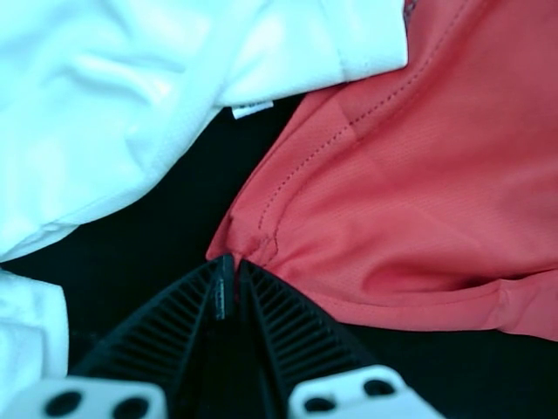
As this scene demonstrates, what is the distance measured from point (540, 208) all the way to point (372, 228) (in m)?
0.065

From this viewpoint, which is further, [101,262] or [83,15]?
[101,262]

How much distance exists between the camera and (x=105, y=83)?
117mm

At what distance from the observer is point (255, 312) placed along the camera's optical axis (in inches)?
4.11

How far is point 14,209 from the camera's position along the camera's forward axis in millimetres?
129

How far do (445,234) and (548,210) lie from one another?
42 millimetres

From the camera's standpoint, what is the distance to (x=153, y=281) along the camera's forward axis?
0.168 m

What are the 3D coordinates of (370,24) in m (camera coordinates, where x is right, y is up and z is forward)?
(0.029, 0.051, 0.114)

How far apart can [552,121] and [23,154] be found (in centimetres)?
17.5

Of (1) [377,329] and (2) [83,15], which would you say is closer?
(2) [83,15]

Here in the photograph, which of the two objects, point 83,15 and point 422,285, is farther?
point 422,285

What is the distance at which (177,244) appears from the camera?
16.0cm

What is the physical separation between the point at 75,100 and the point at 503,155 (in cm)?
14.5

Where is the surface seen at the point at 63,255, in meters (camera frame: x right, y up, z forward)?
(-0.083, -0.021, 0.160)

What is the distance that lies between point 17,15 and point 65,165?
4.5 cm

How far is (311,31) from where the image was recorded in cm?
11.5

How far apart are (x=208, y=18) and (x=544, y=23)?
10.4 centimetres

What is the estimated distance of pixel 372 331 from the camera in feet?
0.565

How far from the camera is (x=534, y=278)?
161mm

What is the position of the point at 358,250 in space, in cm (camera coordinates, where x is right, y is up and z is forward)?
(3.4, -1.8, 14.9)

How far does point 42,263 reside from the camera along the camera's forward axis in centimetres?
16.1
